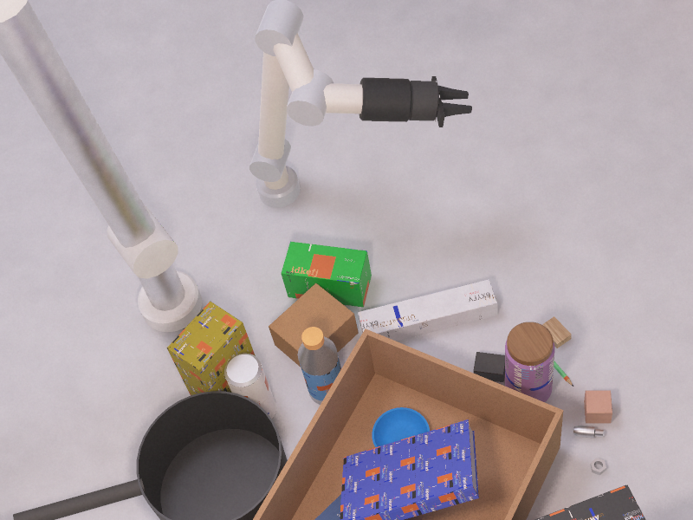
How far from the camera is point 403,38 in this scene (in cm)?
212.2

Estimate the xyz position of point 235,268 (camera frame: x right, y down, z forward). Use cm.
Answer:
(-18.0, 1.3, 188.8)

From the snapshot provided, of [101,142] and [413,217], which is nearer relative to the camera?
[101,142]

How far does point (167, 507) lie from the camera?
5.478ft

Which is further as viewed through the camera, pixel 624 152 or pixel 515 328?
pixel 624 152

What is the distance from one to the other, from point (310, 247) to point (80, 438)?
450mm

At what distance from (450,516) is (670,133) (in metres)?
0.76

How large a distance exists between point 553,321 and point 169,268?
0.58 meters

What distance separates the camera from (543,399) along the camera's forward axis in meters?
1.68

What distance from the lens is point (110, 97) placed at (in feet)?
6.97

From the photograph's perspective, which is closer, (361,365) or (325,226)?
(361,365)

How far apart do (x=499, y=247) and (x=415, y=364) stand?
11.70 inches

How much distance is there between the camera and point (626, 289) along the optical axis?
1784mm

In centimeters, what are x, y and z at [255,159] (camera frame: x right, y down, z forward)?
(-14.4, -16.0, 185.7)

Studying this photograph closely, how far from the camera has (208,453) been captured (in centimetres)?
170.9

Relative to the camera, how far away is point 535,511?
160.9 centimetres

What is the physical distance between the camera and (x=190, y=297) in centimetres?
182.4
